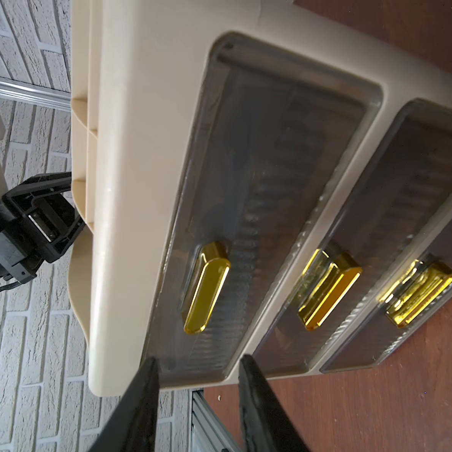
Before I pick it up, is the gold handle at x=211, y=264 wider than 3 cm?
Nope.

